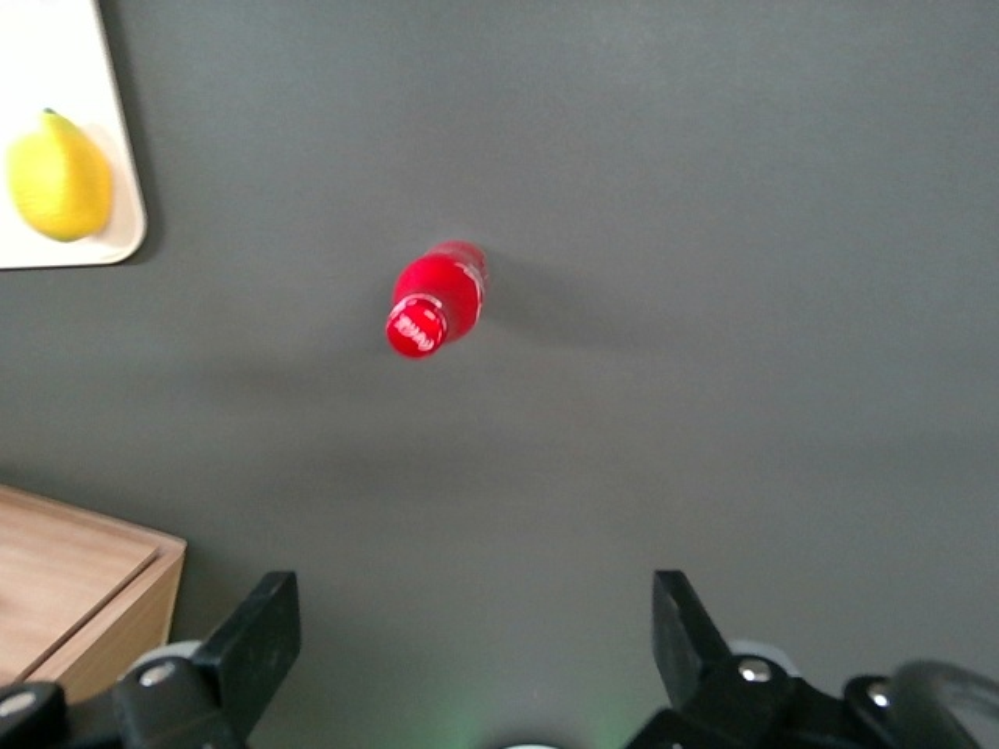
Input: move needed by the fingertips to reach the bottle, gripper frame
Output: left 2 cm / up 7 cm / forward 15 cm
